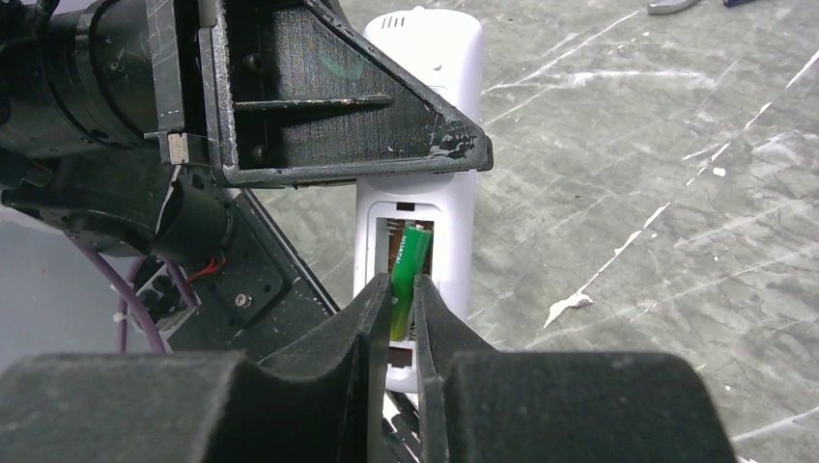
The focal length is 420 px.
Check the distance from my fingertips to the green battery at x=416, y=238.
Something like 17 millimetres.
